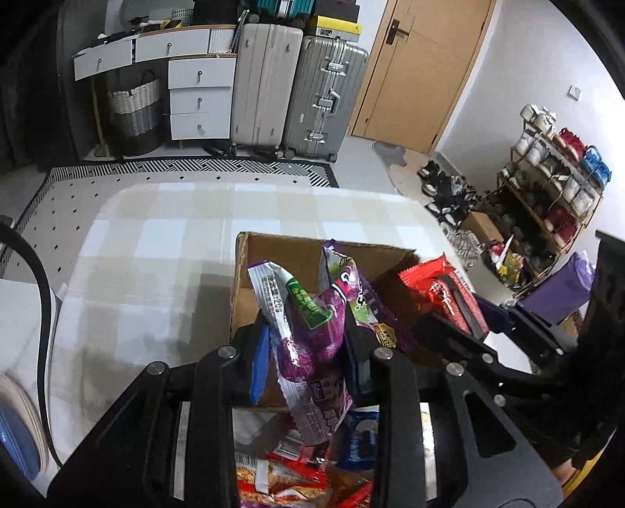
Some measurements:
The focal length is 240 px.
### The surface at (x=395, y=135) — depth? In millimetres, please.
Roughly 1849 millimetres.

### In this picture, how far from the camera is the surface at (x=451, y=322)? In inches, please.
Roughly 4.9 inches.

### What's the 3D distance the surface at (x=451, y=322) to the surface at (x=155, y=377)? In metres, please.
Roughly 0.155 metres.

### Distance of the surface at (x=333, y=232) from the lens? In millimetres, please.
Roughly 416 millimetres.

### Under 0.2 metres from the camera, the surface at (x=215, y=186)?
No.

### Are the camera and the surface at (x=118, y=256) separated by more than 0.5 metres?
No.

